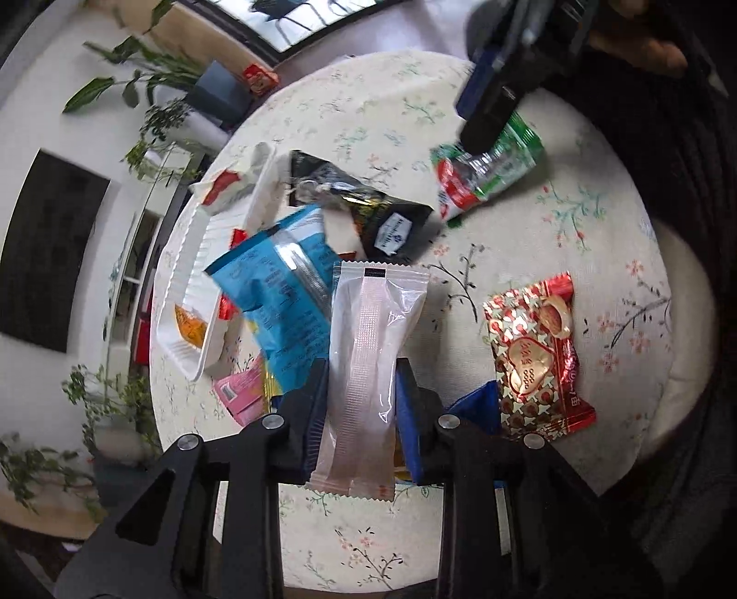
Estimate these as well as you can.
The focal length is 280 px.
**Question:** At what distance from the camera does the red-gold heart packet @ (535, 360) appear, in inches? Tell me briefly.
**Answer:** About 4.4 inches from the camera.

**Question:** From this vantage point, how far off is the pale pink-white snack packet @ (369, 350), in inches? Tell me briefly.
**Answer:** 4.4 inches, roughly.

**Question:** Compare the depth of the surface at (148, 134) and the surface at (226, 126); which is closer to the camera? Tell me briefly.
**Answer:** Going with the surface at (148, 134).

